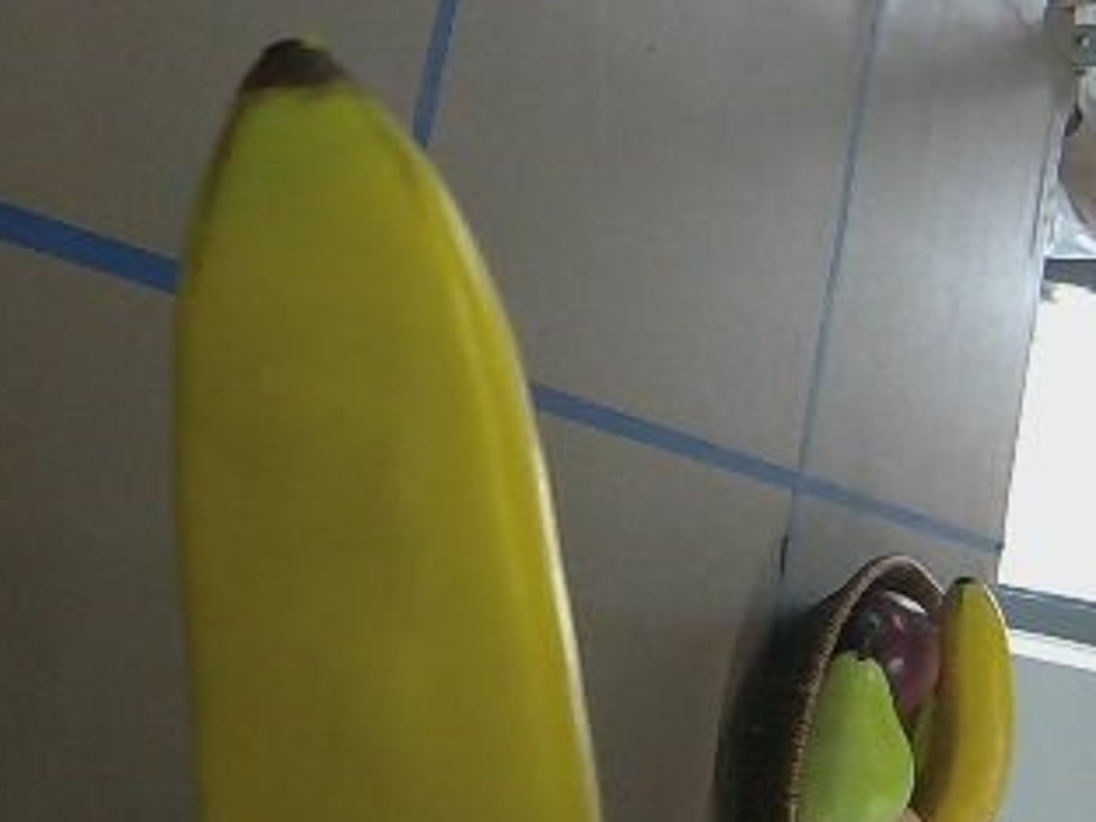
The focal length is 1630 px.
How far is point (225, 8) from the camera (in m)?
0.504
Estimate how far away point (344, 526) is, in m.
0.136
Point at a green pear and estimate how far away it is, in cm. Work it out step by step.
Pixel: (856, 778)
Edge pixels: (807, 746), (908, 746)
Apparent span = 908 - 807 = 101 px
Real span ≈ 5.2 cm
Distance from the camera = focal length × real span / apparent span = 1630 × 5.2 / 101 = 83.9 cm
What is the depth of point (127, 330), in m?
0.482
